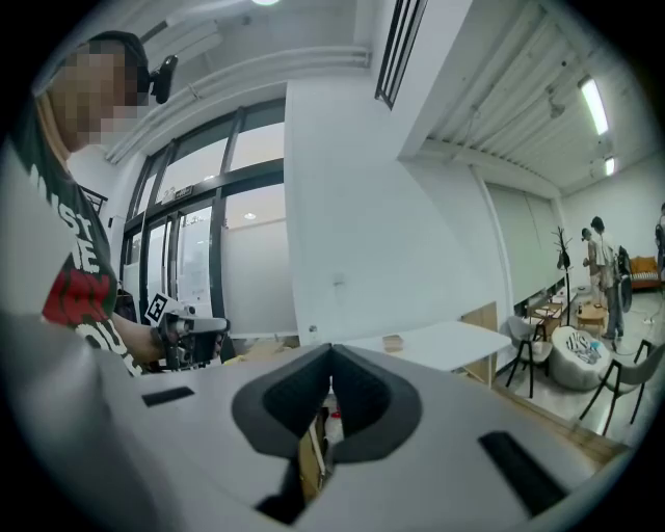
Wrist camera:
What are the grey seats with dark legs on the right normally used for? Sitting on
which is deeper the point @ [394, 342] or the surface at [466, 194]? The surface at [466, 194], by depth.
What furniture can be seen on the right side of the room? There are grey chairs with dark legs, a low rounded white table, a dark coat stand and an orange sofa.
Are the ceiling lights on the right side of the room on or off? The ceiling lights on the right are on.
